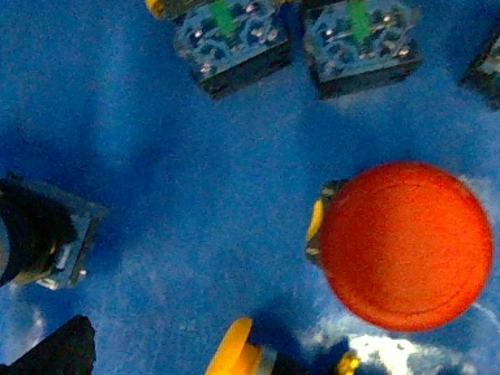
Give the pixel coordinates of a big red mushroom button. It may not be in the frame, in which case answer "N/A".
[404, 246]
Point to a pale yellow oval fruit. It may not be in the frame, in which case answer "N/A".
N/A
